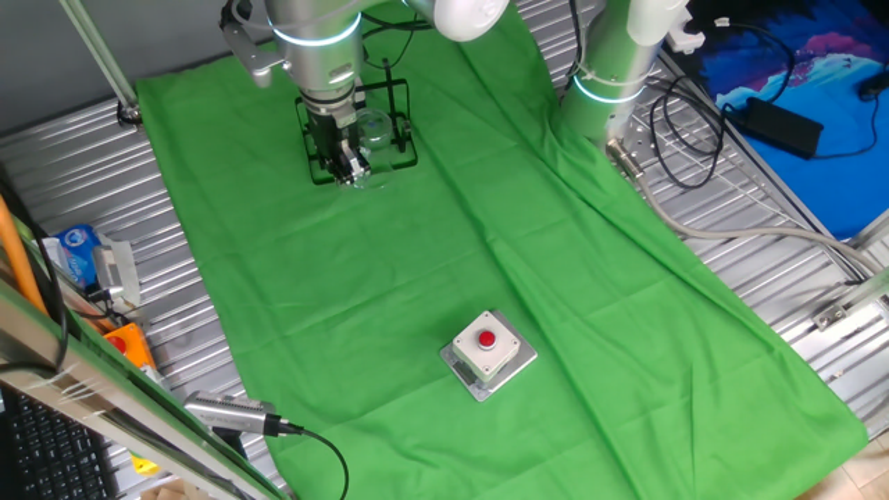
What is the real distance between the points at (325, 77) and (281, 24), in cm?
7.7
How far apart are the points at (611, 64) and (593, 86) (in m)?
0.060
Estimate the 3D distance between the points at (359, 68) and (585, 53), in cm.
44.5
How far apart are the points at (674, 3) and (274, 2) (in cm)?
56.8
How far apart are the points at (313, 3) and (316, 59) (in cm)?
7.3
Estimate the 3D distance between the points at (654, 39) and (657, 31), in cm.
2.0
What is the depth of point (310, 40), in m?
0.677
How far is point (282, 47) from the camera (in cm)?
70.3
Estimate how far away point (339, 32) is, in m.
0.680
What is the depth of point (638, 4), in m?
0.882
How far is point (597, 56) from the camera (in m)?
1.010
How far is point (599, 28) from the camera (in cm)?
98.3
